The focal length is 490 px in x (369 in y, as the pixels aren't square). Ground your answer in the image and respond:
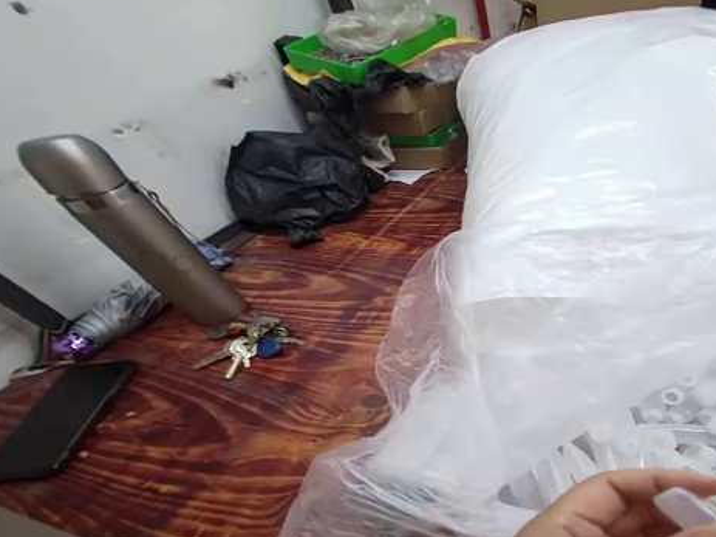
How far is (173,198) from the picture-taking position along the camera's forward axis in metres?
0.794

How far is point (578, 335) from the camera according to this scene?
27.8 centimetres

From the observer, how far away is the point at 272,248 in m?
0.792

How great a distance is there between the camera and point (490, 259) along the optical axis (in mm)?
352

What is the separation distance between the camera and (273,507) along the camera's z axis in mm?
355

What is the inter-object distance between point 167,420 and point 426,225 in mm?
453

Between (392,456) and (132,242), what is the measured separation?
40.1cm

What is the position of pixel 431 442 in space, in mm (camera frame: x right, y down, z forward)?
(38, 129, 262)

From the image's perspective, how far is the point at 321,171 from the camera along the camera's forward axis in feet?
2.631

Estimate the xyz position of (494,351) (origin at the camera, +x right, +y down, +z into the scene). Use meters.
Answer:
(0.089, 0.071, 0.314)

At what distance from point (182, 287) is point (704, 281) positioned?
518mm

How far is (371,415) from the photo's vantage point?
0.411 m

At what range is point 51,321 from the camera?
67.4 cm

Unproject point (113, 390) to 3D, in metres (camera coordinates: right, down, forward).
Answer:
(-0.241, 0.168, 0.561)

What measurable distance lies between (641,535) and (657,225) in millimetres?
269

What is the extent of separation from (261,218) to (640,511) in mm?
740

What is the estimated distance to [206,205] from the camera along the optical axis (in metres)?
0.826

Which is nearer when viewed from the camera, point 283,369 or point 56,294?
point 283,369

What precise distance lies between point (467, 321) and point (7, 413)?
0.519 m
